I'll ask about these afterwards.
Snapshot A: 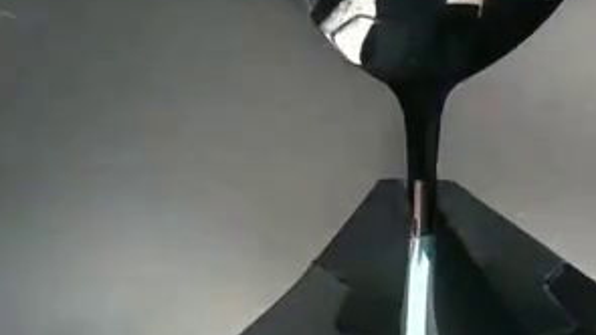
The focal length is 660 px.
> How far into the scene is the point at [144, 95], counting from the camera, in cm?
13.2 cm
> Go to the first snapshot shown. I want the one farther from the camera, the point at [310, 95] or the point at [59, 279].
the point at [59, 279]
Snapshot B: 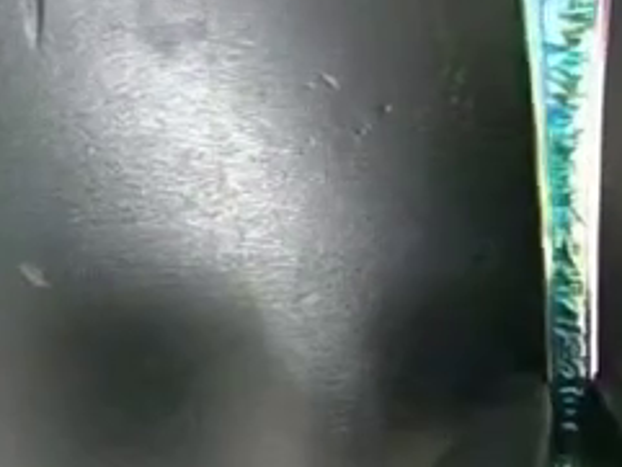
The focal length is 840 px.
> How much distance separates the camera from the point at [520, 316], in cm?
9.5 cm
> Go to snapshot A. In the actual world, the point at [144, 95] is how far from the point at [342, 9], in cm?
5.4 cm
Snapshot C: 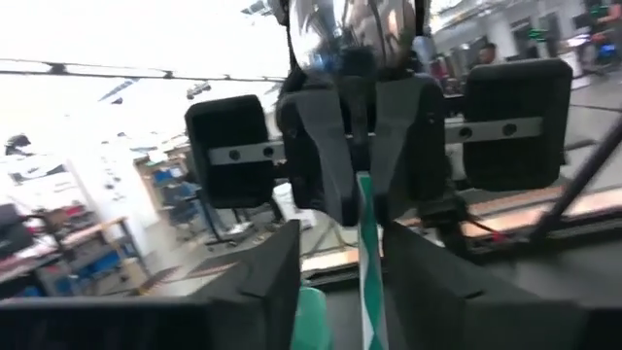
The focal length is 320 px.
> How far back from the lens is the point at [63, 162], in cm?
426.2 cm
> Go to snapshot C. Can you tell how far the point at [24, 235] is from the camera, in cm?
258.9 cm
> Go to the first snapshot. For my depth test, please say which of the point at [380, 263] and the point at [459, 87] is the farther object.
the point at [459, 87]
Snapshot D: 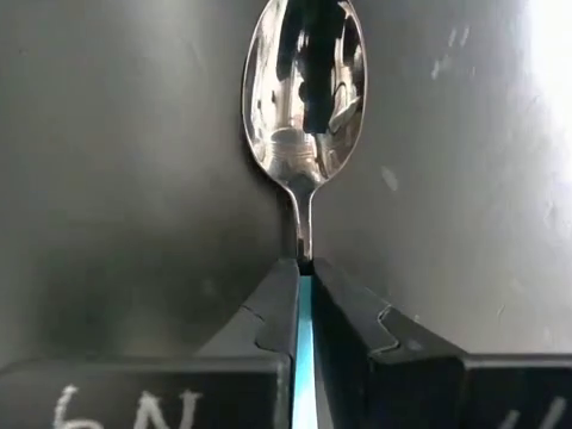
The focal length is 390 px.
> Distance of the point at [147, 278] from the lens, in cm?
11.3 cm
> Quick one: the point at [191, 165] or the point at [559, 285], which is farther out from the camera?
the point at [559, 285]
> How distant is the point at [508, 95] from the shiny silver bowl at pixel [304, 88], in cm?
7.9 cm
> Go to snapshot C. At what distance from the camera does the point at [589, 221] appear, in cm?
55.7 cm
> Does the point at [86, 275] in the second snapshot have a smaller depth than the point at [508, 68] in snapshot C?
yep
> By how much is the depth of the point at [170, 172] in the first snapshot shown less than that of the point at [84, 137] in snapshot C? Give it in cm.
432.2 cm
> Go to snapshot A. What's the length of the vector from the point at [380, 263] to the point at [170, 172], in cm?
7.9 cm
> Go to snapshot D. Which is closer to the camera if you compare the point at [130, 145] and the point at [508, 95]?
the point at [130, 145]
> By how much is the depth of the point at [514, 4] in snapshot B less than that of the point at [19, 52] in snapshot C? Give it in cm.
221.0 cm
